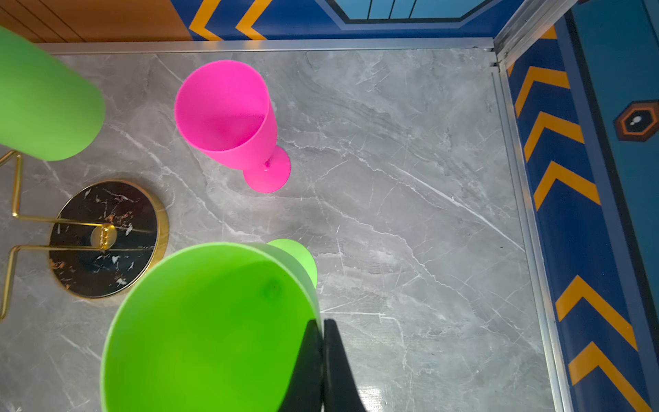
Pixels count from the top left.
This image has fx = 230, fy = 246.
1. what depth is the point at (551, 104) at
374 mm.
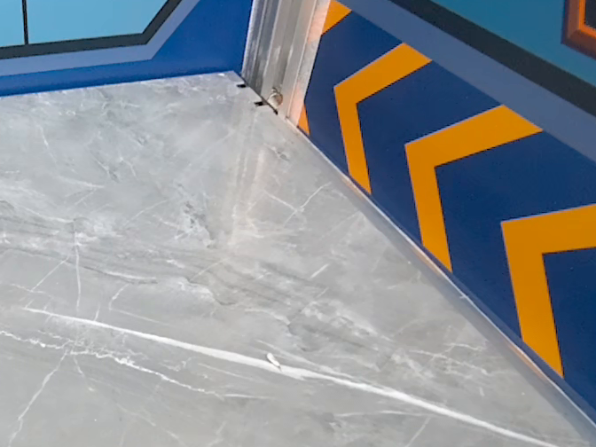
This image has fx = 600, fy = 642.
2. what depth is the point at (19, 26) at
409 mm.
